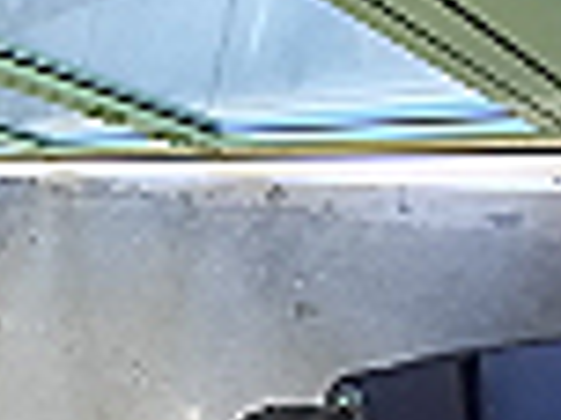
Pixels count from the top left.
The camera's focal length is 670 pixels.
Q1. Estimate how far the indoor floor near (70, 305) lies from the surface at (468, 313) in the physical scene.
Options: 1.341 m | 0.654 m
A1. 1.341 m

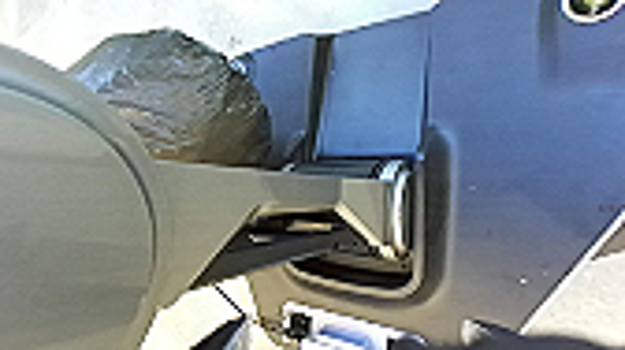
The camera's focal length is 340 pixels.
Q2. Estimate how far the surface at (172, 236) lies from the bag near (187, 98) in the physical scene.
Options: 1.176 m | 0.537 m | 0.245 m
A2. 0.245 m

